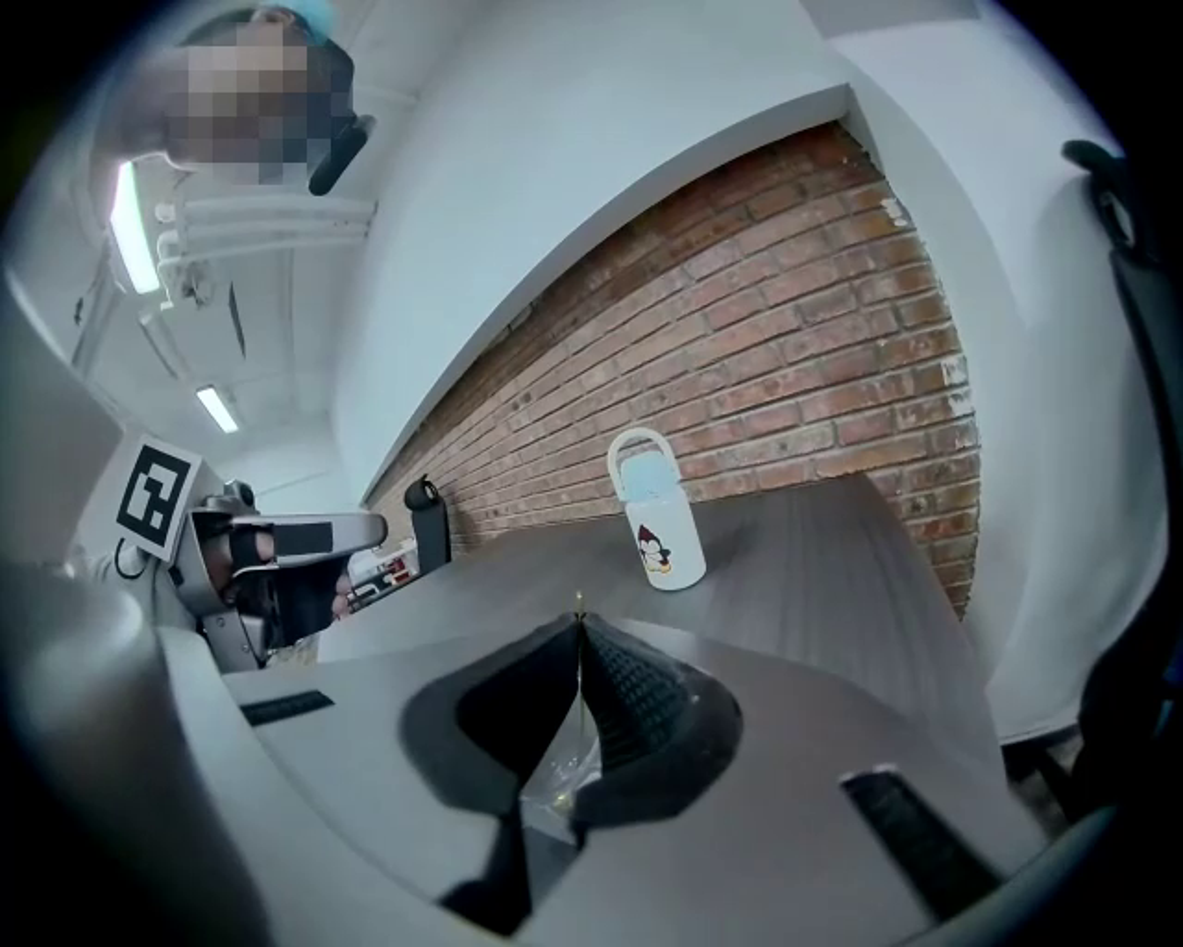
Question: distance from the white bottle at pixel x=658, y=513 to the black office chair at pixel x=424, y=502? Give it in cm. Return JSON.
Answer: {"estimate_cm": 139.5}

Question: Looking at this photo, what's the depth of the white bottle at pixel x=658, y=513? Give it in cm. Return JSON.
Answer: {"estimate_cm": 34.0}

